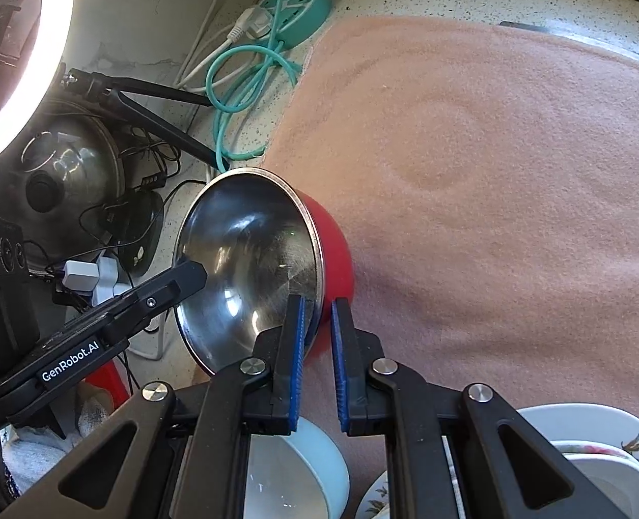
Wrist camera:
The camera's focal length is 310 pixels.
The spot at pixel x=400, y=318 is how far from the camera in inches? Roughly is fine. -> Its depth is about 7 inches.
Tell me how far into the scene the spot at pixel x=83, y=13 sits, measured from the camera. I need it in inches. Roughly is fine. -> I'd estimate 8 inches.
Camera-wise, the spot at pixel x=133, y=113 or the spot at pixel x=185, y=251, which is closer? -> The spot at pixel x=185, y=251, by the look of it.
how far apart the spot at pixel x=132, y=13 and the spot at pixel x=83, y=13
I need it in inches. Roughly is fine. -> Roughly 3 inches.
farther from camera: the spot at pixel x=132, y=13 or the spot at pixel x=410, y=333? -> The spot at pixel x=132, y=13, I'd say.
How far does the camera sit from the spot at pixel x=147, y=93 in inches? Roughly is fine. -> Close to 11 inches.
